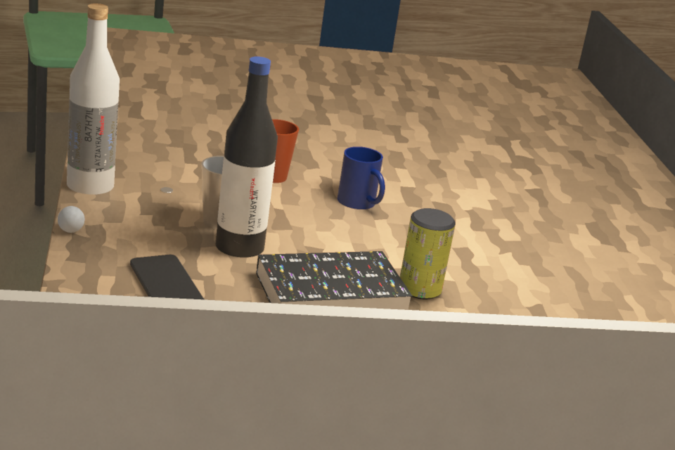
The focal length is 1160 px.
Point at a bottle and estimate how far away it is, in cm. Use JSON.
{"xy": [93, 112], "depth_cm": 181.2}
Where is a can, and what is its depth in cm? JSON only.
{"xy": [427, 252], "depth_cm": 167.8}
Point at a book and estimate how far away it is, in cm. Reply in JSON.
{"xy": [332, 280], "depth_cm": 166.6}
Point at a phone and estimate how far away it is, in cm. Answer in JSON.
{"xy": [164, 277], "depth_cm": 165.8}
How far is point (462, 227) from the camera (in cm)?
195.1
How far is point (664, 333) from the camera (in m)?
1.304
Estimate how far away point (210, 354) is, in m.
1.241
